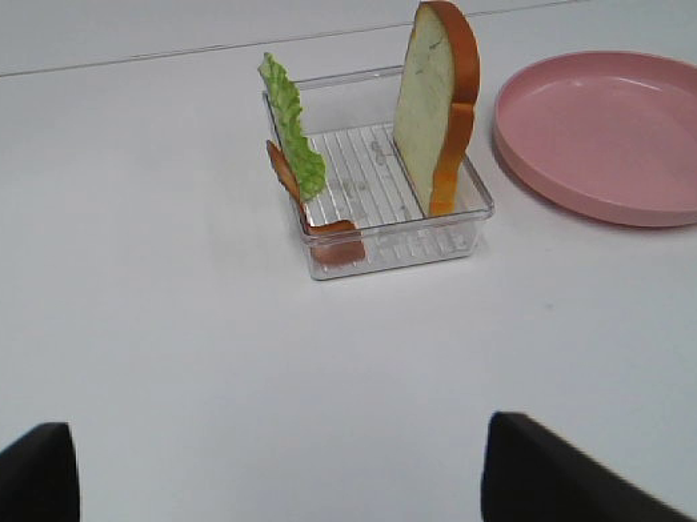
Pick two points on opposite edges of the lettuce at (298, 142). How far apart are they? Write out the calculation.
Physical span ≈ 11.2 cm
Endpoints: (265, 53), (317, 192)
Apparent span = sqrt((317 - 265)^2 + (192 - 53)^2) = 148 px
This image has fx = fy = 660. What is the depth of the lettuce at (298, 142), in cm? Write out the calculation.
Distance = focal length * physical span / apparent span = 660 * 11.2 / 148 = 49.9 cm
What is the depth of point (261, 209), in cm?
52.8
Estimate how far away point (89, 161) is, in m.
0.58
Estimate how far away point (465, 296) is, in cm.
46.0
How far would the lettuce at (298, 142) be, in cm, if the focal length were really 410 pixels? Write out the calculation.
Distance = focal length * physical span / apparent span = 410 * 11.2 / 148 = 31.0 cm
